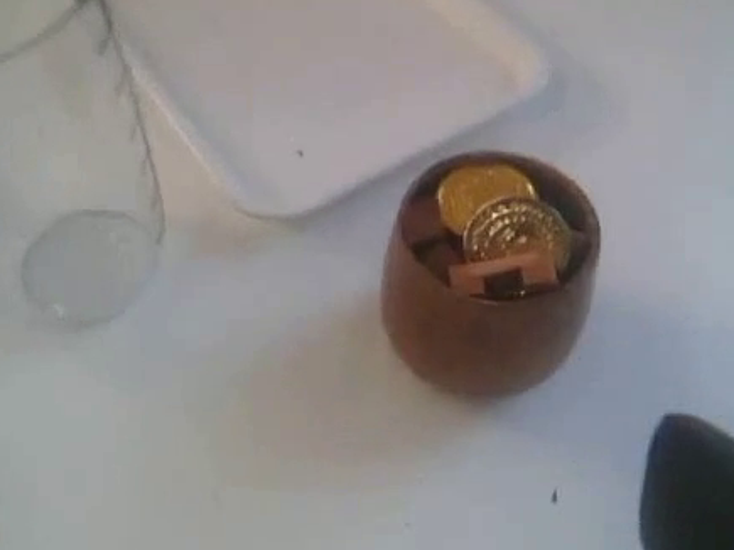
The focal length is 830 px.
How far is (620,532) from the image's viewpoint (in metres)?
0.106

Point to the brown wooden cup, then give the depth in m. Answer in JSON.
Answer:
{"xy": [493, 279], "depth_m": 0.268}

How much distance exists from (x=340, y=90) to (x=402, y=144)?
0.168 feet

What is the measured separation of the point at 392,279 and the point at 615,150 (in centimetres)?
16.0

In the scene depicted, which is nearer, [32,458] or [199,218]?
[32,458]

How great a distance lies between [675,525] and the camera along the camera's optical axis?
0.098 metres

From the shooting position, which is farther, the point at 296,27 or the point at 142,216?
the point at 296,27

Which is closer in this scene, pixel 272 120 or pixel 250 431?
pixel 250 431

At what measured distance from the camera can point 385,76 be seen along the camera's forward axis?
429mm

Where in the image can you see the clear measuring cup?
(5, 105)

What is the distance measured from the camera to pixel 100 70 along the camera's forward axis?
254mm

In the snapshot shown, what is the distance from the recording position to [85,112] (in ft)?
0.839

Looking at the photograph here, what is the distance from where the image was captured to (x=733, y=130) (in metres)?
0.408

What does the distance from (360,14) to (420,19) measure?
0.110 feet

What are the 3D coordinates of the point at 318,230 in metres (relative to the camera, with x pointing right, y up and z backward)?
(-0.022, 0.020, -0.372)

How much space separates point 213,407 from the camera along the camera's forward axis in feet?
1.053

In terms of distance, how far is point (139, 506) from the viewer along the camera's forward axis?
29.8 cm

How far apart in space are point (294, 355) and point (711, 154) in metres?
0.217

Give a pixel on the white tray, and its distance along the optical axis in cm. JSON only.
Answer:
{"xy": [307, 54], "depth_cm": 44.1}

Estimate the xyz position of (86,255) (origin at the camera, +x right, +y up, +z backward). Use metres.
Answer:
(-0.105, 0.007, -0.306)
